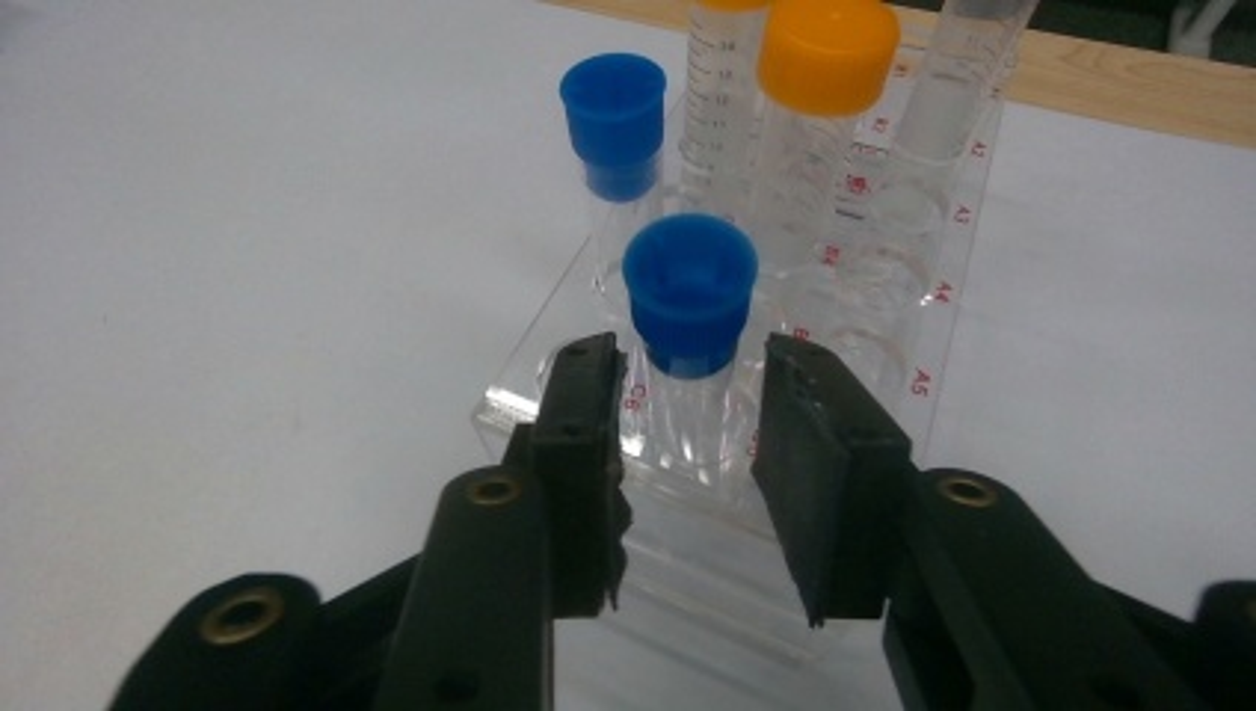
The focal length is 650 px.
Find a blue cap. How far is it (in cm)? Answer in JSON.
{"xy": [691, 262], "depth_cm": 7.0}
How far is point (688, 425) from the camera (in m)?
0.092
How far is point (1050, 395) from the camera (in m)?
0.198
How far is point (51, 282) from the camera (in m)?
0.239
